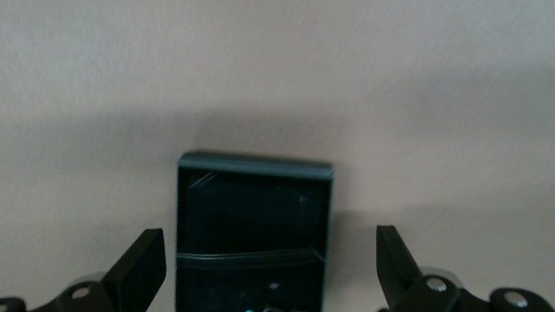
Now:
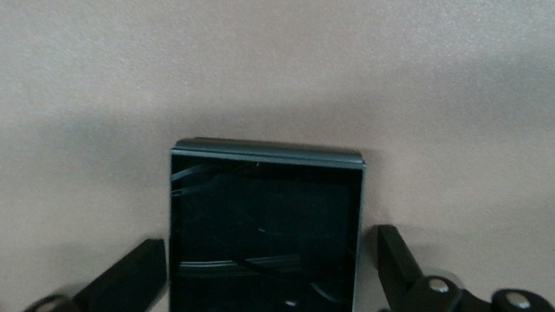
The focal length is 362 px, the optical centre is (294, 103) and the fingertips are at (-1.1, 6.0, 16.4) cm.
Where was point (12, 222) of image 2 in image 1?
[47, 201]
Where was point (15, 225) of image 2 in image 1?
[49, 204]
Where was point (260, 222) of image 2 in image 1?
[250, 222]
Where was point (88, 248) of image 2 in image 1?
[110, 226]
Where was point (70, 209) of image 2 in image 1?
[95, 192]
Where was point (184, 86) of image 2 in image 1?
[189, 91]
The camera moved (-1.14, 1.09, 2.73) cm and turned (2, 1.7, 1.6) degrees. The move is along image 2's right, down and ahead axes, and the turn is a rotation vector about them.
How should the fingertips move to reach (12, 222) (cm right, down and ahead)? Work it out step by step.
Match in image 1: (47, 201)
Lens distortion: small
With the camera's turn undone = (47, 201) rotated by (-2, -1.7, -1.6) degrees = (31, 224)
Disparity in x = 31 - 12 = 19 px
Pixels from centre = 31 - 294 = -263 px
Depth = (focal length * move right - pixels from centre * move ahead) / disparity = (362 * (-1.14) - (-263) * 2.73) / 19 = (-412.68 - (-717.99)) / 19 = 305.31 / 19 = 16.1 cm
Right of the camera ≈ -12.7 cm
Down from the camera ≈ 5.4 cm
From the fingertips = (right, down, depth) - fingertips = (-12.7, 5.4, 16.1) - (-1.1, 6.0, 16.4) = (-11.6, -0.6, -0.3) cm
Between the fingers? no
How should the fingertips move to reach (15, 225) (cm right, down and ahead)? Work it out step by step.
Match in image 1: (49, 204)
Lens distortion: small
With the camera's turn undone = (49, 204) rotated by (-2, -1.7, -1.6) degrees = (33, 227)
Disparity in x = 33 - 15 = 18 px
Pixels from centre = 33 - 294 = -261 px
Depth = (focal length * move right - pixels from centre * move ahead) / disparity = (362 * (-1.14) - (-261) * 2.73) / 18 = (-412.68 - (-712.53)) / 18 = 299.85 / 18 = 16.7 cm
Right of the camera ≈ -13.1 cm
Down from the camera ≈ 5.7 cm
From the fingertips = (right, down, depth) - fingertips = (-13.1, 5.7, 16.7) - (-1.1, 6.0, 16.4) = (-12.0, -0.3, 0.3) cm
Between the fingers? no
